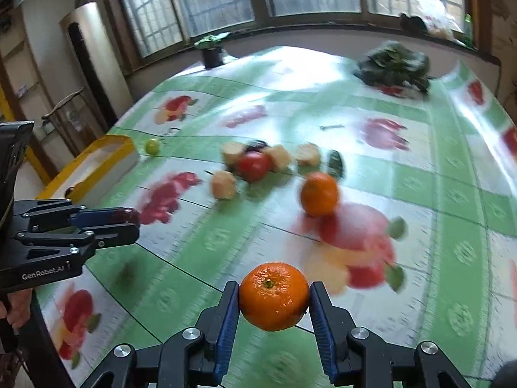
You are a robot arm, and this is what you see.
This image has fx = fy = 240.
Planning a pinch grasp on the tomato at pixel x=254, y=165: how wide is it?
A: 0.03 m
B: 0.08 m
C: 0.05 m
A: 0.03 m
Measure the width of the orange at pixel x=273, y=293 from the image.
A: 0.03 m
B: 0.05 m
A: 0.03 m
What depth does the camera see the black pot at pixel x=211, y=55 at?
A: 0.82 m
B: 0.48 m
B: 0.48 m
